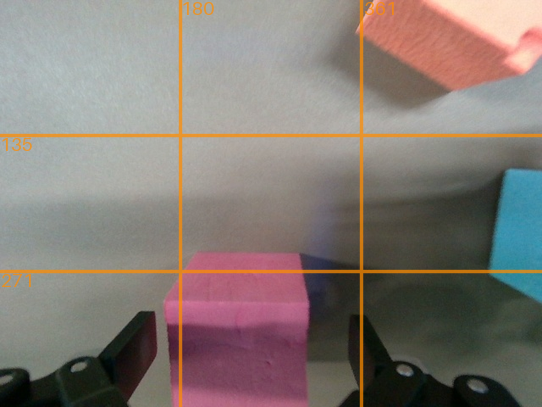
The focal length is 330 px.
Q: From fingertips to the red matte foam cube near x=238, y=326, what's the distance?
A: ~0.042 m
